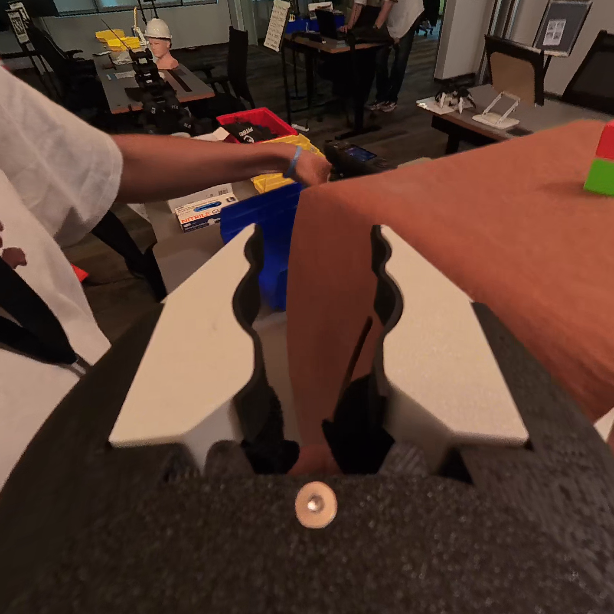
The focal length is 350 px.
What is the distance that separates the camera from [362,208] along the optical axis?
0.824 feet

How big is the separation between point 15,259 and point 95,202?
0.543 ft

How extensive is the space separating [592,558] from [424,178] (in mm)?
302

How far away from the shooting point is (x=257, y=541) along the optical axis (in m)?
0.051

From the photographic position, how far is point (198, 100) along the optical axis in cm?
254.5

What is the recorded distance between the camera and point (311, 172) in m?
0.551

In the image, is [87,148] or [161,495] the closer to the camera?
[161,495]

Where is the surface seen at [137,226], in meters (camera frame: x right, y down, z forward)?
(-1.255, -0.625, 2.604)

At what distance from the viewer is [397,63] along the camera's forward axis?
3.291 meters

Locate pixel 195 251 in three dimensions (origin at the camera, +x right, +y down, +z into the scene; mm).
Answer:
(-221, -119, 703)

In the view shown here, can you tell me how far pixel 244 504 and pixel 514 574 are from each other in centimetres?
3.6

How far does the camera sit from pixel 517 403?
0.225ft

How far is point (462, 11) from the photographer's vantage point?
4.000 metres

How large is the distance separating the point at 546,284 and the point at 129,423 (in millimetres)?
186

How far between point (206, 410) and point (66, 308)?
260mm

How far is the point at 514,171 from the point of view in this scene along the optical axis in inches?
11.92

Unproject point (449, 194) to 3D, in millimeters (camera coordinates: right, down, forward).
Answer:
(117, -95, 271)

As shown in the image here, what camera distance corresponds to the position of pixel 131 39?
3833mm

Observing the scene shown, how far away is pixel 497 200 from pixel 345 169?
0.313 metres
